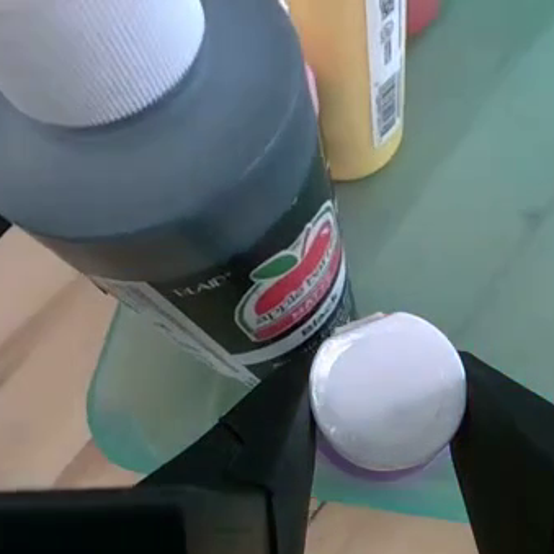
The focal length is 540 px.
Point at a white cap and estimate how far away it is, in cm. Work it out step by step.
Pixel: (388, 378)
Endpoints: (370, 321), (407, 468)
Apparent span = √((407 − 370)² + (468 − 321)²) = 152 px
Physical span ≈ 2.6 cm
Depth = focal length × physical span ÷ apparent span = 540 × 2.6 ÷ 152 = 9.2 cm
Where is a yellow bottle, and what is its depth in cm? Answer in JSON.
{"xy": [352, 30], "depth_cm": 14.8}
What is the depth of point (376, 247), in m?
0.210
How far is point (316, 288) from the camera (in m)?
0.106
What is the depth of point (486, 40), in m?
0.241
